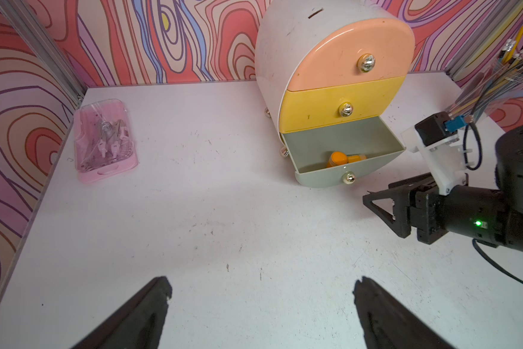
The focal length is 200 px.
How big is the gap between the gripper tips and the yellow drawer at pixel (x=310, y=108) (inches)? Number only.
11.2
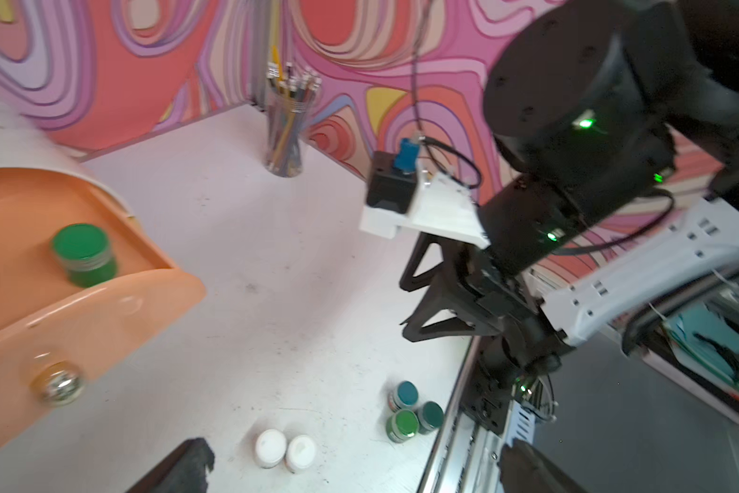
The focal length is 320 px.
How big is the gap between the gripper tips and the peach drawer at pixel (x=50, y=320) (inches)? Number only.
6.7
